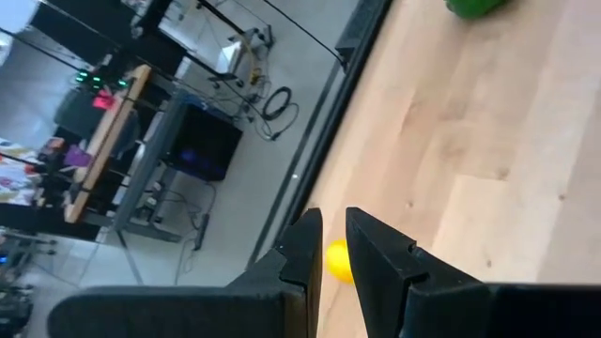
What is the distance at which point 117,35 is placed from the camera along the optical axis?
10.507 feet

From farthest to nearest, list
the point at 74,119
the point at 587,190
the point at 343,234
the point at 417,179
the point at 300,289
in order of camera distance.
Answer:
the point at 74,119 → the point at 343,234 → the point at 417,179 → the point at 587,190 → the point at 300,289

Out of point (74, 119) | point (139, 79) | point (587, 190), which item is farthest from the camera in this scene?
point (74, 119)

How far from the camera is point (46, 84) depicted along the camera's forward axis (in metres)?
3.571

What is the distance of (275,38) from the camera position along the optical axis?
280.8 cm

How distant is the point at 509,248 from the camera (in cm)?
27.8

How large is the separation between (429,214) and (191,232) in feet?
8.122

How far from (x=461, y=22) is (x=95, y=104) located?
9.408 ft

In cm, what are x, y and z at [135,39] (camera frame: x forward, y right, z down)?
(261.3, -144.9, -114.6)

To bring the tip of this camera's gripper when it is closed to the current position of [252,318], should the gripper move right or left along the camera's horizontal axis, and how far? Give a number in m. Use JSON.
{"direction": "left", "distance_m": 0.016}

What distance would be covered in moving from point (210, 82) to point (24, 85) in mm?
2250

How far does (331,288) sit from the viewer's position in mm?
395

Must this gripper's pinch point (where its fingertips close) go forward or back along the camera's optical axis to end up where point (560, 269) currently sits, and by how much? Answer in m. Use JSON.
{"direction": "forward", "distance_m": 0.139}

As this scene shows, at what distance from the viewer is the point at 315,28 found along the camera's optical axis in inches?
93.10

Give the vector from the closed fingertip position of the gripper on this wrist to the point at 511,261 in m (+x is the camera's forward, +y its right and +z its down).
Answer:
(0.164, 0.179, 0.062)

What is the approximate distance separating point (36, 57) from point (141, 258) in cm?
267.1

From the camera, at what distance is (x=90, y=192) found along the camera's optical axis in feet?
7.083

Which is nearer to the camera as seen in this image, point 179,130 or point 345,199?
point 345,199

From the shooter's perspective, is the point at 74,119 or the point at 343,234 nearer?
the point at 343,234

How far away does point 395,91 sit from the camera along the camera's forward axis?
0.445m

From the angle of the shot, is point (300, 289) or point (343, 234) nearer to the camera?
point (300, 289)

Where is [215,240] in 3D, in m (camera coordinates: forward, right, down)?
(2.225, -0.639, 0.504)

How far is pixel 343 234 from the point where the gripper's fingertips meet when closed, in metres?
0.316

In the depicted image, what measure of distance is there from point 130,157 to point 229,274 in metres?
1.953

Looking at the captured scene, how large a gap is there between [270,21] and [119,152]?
2029mm

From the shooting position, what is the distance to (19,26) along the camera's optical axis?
10.241 ft

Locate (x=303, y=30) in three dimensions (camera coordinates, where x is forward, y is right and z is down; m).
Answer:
(2.333, 0.008, -1.089)
